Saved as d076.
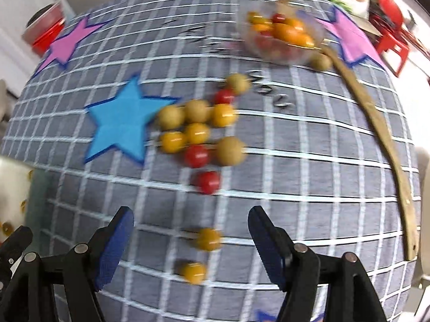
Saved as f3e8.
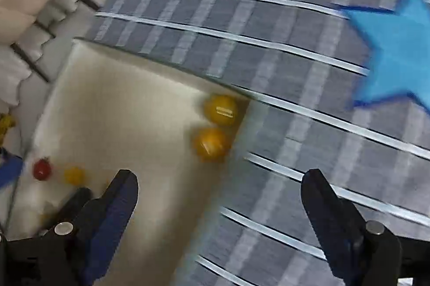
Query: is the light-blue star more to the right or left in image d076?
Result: Left.
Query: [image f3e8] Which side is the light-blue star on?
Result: Right.
